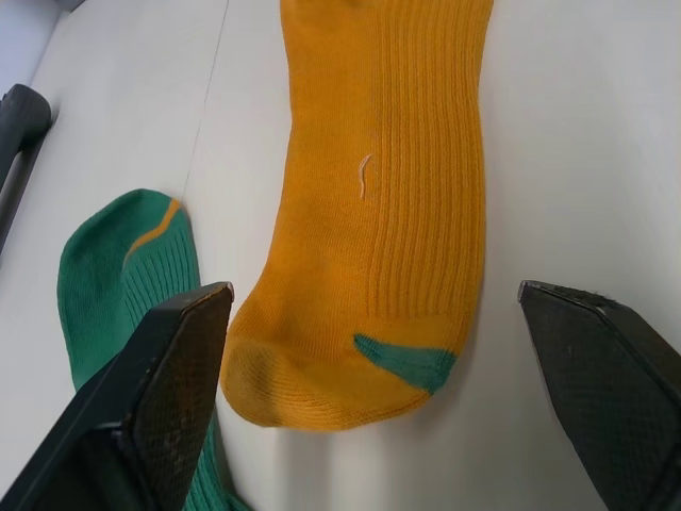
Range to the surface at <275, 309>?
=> 12.3 cm, roughly.
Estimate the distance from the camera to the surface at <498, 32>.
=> The depth is 13.7 cm.
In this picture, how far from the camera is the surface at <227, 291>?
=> Close to 9.5 cm.
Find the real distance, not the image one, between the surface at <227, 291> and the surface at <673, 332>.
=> Somewhere around 9.8 cm.
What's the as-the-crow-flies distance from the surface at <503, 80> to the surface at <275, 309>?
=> That's roughly 10.0 cm.
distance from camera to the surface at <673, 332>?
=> Around 8.9 cm.
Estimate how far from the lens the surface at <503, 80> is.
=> I'd estimate 13.0 cm.
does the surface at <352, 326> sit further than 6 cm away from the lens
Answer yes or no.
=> yes
